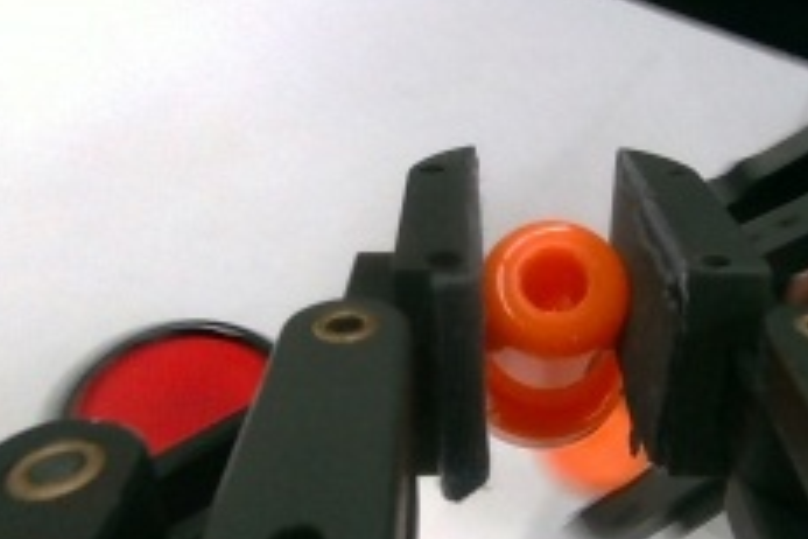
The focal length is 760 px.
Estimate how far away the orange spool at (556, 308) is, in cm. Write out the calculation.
Actual size ≈ 3.0 cm
Edges: (556, 222), (556, 442)
Apparent size = 442 - 222 = 220 px
Depth = focal length * actual size / apparent size = 760 * 3.0 / 220 = 10.4 cm
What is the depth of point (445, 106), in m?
0.361
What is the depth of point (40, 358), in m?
0.226
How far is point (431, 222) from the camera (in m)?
0.090
